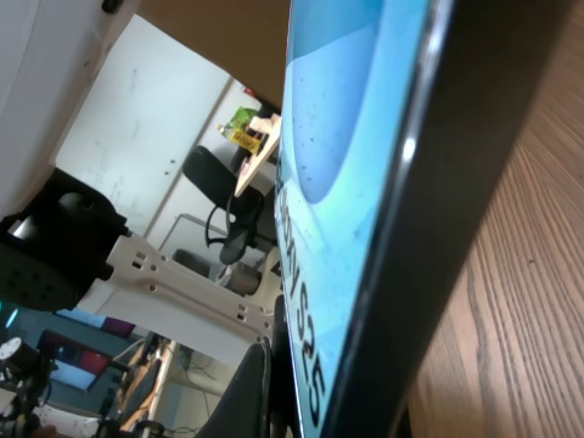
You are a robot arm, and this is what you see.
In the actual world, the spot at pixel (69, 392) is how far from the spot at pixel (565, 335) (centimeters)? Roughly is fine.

~250 centimetres

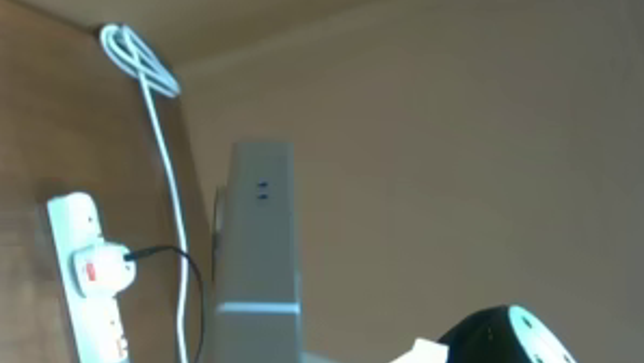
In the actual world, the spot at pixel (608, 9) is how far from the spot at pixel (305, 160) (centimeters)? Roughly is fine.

~45 centimetres

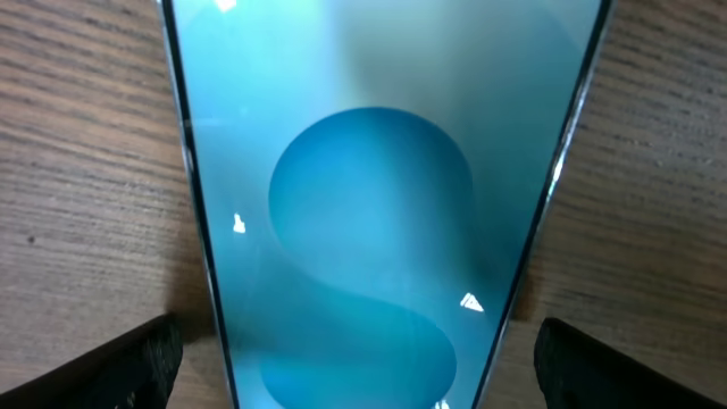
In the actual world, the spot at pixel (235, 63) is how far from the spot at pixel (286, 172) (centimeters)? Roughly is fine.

~2 centimetres

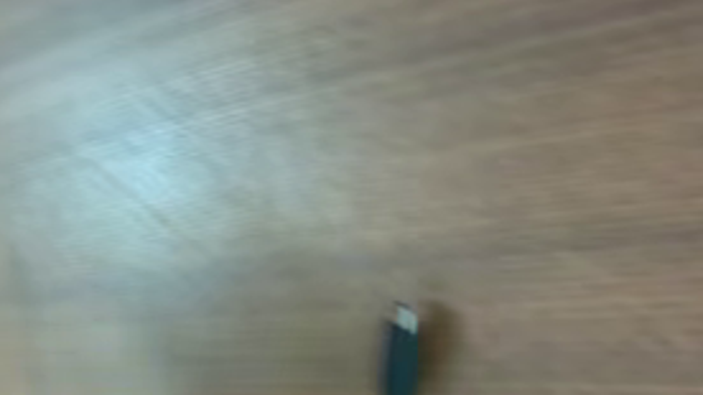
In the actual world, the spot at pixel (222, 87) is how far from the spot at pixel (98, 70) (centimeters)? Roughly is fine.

~6 centimetres

